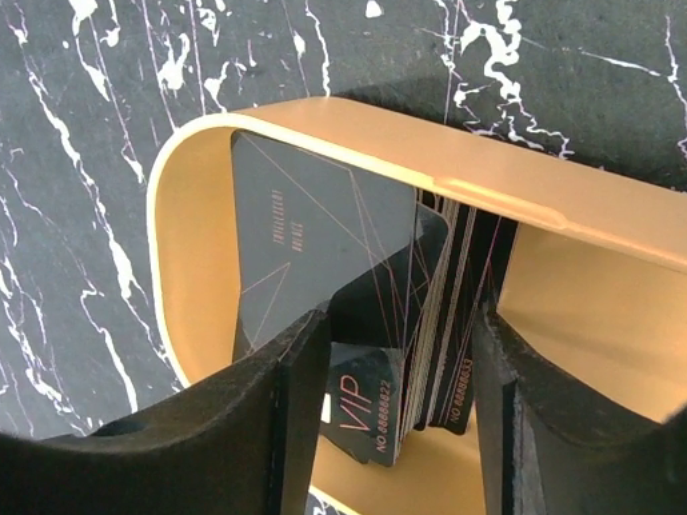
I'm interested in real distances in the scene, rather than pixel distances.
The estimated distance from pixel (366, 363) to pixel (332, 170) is 0.051 metres.
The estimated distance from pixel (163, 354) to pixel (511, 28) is 0.209 metres.
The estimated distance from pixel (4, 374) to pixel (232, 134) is 0.327 metres.
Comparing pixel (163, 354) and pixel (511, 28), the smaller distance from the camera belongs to pixel (511, 28).
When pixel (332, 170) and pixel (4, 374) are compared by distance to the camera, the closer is pixel (332, 170).
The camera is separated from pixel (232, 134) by 0.142 metres.
